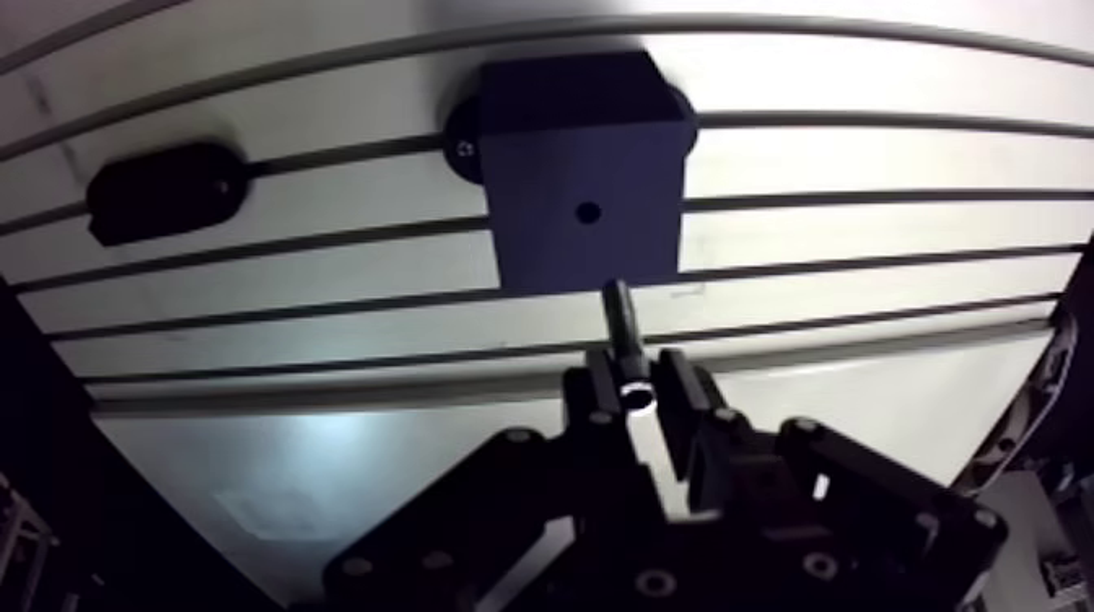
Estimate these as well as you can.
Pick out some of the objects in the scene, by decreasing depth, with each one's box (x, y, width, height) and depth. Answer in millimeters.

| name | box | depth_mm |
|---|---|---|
| black plastic part | [86, 142, 165, 104] | 278 |
| dark blue box | [479, 52, 216, 243] | 217 |
| black plastic part | [601, 280, 49, 104] | 179 |

